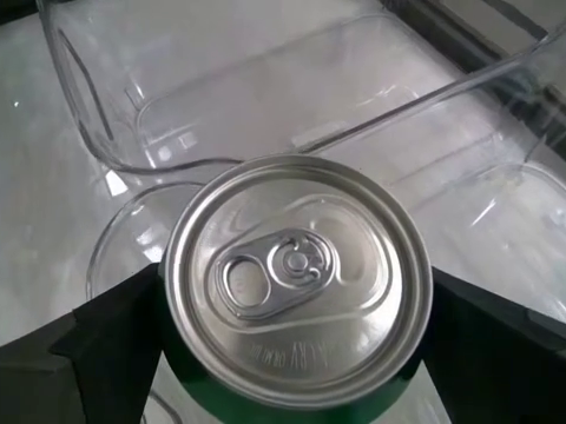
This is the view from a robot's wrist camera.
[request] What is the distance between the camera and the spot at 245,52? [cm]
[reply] 31.6 cm
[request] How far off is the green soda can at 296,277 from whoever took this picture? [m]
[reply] 0.076 m
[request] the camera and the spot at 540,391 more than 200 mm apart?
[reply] no
